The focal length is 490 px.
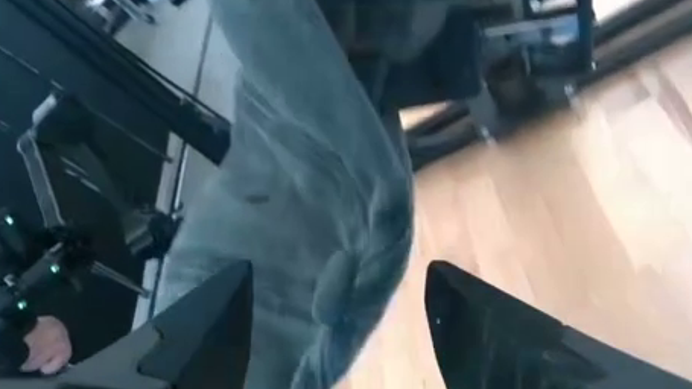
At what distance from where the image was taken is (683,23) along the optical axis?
593 mm

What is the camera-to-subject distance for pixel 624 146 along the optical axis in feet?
1.859

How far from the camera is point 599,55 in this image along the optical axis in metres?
0.636

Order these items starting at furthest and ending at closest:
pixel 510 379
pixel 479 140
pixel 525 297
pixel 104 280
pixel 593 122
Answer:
pixel 104 280, pixel 479 140, pixel 593 122, pixel 525 297, pixel 510 379

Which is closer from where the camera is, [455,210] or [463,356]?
[463,356]

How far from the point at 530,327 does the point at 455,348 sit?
24mm

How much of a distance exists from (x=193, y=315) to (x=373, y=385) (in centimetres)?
55.6

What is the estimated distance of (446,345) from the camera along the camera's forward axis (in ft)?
0.336

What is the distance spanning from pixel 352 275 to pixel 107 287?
8.665 ft

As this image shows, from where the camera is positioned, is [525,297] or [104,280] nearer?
[525,297]

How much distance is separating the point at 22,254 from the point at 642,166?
0.712 metres

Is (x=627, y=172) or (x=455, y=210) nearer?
(x=627, y=172)

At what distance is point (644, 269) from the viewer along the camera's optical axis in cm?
48.7

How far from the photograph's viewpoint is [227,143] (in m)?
0.671

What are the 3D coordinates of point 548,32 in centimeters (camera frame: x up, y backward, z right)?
(8.8, -28.3, 11.0)

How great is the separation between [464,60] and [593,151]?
14.47 inches

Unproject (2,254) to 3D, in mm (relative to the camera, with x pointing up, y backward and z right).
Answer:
(-73, -557, -418)

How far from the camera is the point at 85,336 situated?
2.179m

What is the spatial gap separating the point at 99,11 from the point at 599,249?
17.951 feet

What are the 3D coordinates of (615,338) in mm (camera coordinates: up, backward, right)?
(-132, -469, 244)

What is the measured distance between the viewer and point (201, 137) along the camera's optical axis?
65.3 centimetres

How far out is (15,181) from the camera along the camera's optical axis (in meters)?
2.269

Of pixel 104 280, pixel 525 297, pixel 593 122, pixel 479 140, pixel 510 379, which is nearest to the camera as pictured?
pixel 510 379
